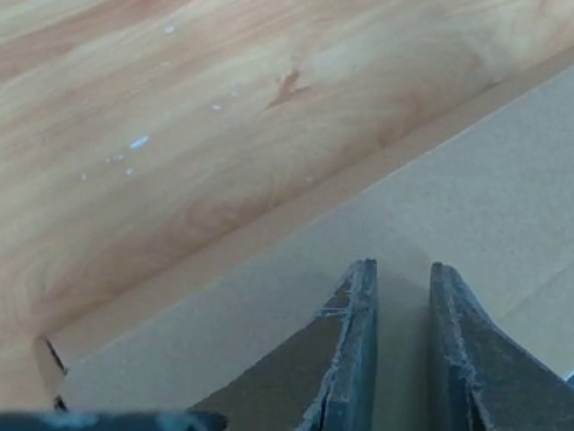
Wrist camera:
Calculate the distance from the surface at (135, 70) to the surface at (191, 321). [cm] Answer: about 21.5 centimeters
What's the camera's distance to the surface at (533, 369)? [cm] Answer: about 9.0 centimeters
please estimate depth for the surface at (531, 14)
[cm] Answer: about 41.3 centimeters
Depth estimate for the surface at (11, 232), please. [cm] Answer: about 32.0 centimeters
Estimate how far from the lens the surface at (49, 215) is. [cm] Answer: about 32.4 centimeters
